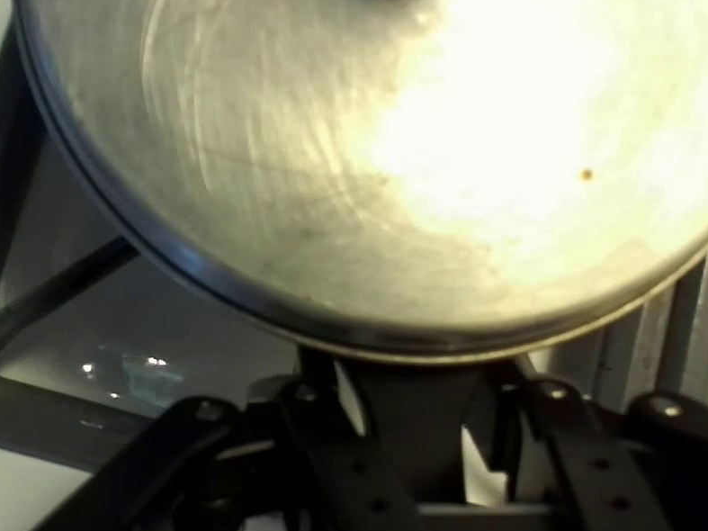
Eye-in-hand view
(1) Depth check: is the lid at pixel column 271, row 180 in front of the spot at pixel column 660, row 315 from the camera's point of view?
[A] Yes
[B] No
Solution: [A]
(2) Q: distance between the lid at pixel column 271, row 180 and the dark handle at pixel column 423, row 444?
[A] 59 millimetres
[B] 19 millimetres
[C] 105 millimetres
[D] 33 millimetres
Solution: [A]
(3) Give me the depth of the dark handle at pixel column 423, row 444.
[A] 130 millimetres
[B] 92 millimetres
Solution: [A]
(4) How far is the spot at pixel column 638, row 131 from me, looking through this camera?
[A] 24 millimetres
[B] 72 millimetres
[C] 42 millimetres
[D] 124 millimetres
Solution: [D]
